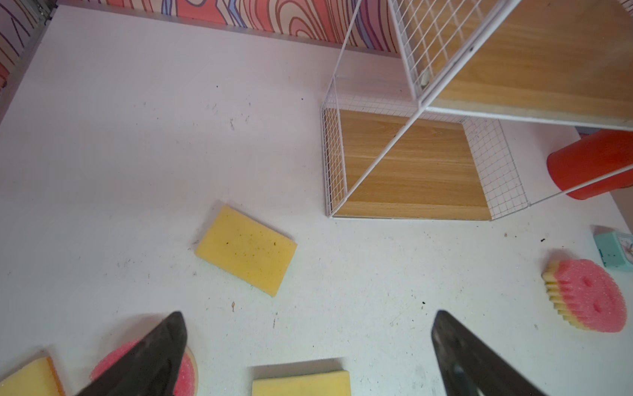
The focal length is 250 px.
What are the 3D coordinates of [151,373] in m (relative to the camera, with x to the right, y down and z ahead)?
(-0.050, 0.049, 0.076)

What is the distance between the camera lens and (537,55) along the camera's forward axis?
21.8cm

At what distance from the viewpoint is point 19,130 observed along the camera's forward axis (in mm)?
328

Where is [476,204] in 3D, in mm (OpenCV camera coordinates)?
(278, 10, 448)

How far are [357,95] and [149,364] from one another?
1.632ft

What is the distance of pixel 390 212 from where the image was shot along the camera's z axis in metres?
0.41

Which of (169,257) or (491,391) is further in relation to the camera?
(169,257)

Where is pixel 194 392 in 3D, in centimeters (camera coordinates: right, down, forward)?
(-12.6, 18.6, 26.2)

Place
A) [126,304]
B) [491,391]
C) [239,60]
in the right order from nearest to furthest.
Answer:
1. [491,391]
2. [126,304]
3. [239,60]

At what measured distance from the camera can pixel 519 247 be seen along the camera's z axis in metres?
0.45

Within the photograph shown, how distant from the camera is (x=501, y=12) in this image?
120 millimetres

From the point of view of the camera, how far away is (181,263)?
0.32 meters

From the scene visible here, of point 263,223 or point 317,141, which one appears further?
point 317,141

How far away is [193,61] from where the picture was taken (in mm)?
434

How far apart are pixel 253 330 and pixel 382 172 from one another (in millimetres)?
293

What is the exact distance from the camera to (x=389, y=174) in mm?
428

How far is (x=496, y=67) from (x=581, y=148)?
46.3cm

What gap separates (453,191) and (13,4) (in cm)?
78.5

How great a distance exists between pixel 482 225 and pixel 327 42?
1.527 ft

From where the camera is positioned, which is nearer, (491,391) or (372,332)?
(491,391)

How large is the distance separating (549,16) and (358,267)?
1.103 feet

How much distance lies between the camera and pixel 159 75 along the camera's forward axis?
0.41 metres

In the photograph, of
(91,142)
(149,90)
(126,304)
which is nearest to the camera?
(126,304)
